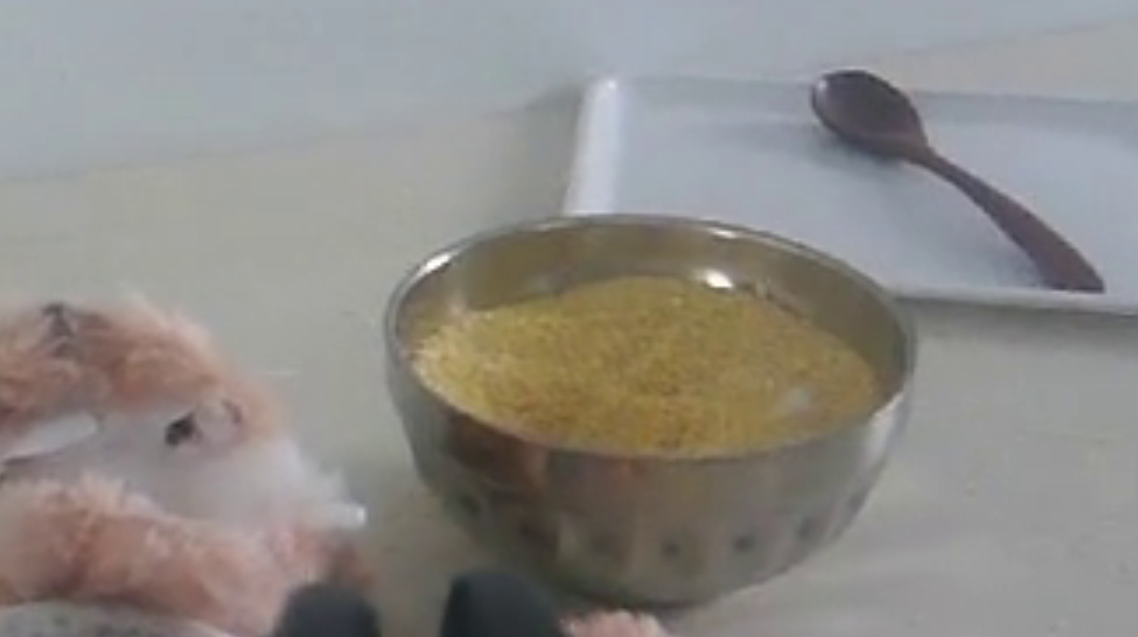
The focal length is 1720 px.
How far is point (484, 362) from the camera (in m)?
0.483
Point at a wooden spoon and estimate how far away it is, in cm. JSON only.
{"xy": [852, 103], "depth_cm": 73.1}
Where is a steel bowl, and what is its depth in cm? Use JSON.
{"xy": [618, 530], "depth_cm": 40.5}
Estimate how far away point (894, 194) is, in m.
0.685
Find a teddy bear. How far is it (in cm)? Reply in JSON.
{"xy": [50, 572], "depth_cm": 31.1}
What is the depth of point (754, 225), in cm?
66.1
